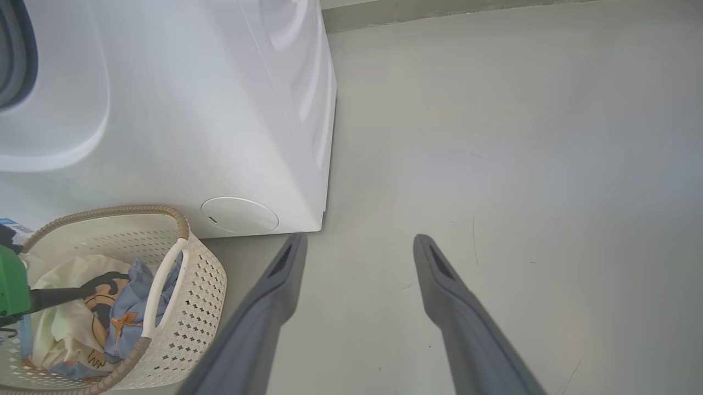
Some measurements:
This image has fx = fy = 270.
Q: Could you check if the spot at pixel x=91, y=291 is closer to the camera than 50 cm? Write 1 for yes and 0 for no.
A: 1
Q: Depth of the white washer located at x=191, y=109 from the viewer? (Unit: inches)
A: 9.2 in
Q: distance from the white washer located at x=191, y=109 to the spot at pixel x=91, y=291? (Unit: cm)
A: 30.0 cm
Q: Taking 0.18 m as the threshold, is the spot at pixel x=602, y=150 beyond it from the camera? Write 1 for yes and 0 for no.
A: 1
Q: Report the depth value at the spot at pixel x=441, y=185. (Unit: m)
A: 0.458 m
